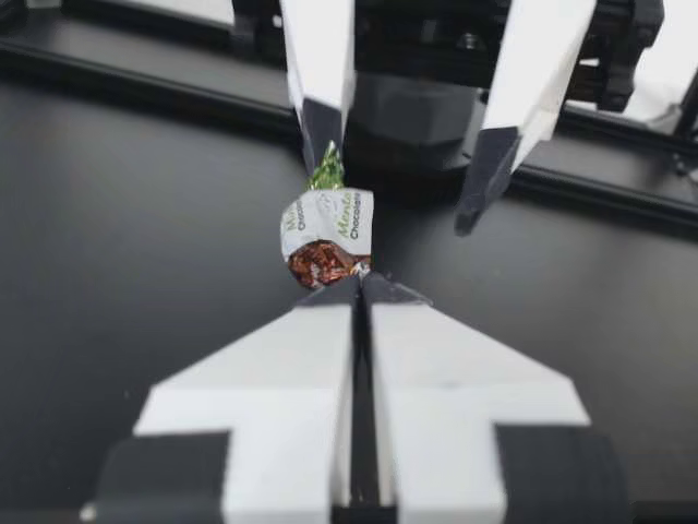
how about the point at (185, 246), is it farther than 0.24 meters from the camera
yes
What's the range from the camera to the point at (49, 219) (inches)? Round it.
about 19 inches
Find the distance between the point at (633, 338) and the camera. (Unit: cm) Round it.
about 49 centimeters
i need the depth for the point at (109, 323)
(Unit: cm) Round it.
about 41 centimeters
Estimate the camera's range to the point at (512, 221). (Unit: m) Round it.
about 0.59 meters
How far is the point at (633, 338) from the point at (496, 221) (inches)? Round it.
about 6 inches
